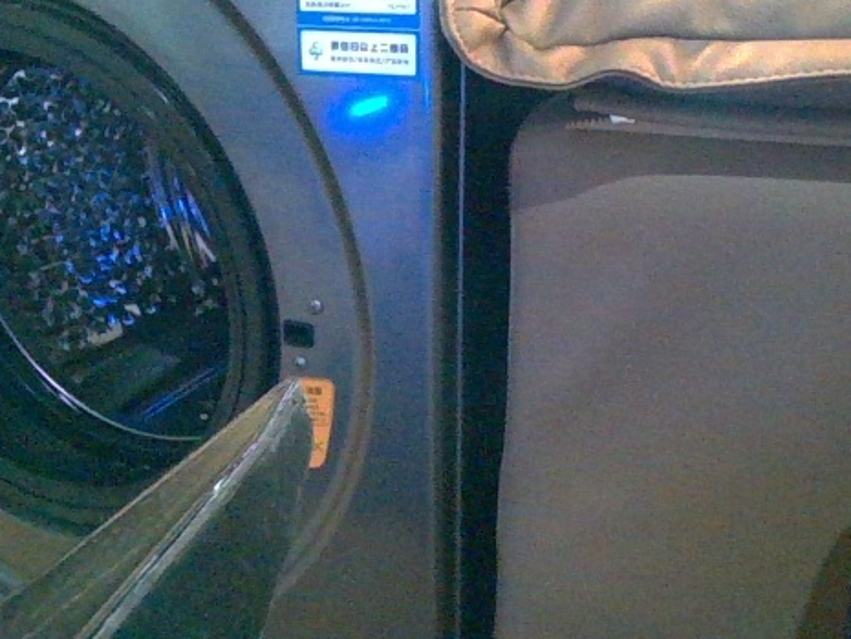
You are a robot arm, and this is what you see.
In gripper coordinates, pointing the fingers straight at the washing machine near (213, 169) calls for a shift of 19.4 cm to the left and 11.2 cm down.
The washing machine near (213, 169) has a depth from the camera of 41.8 cm.
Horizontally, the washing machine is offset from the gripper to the left.
